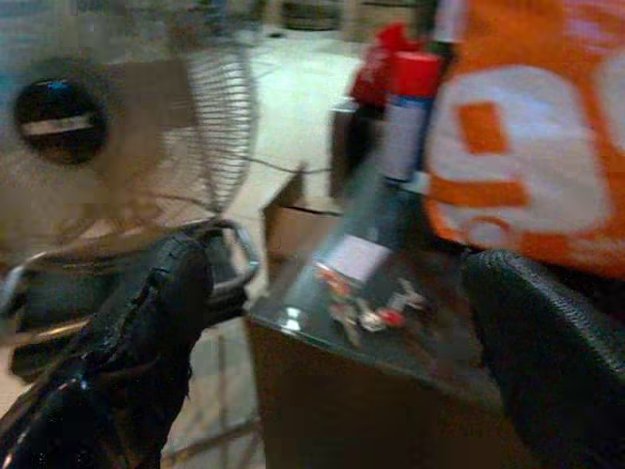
the pale card distance from viewpoint: 18.8 in
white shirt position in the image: not visible
orange bag in view: yes
viewer distance to the red-capped spray can: 23.6 in
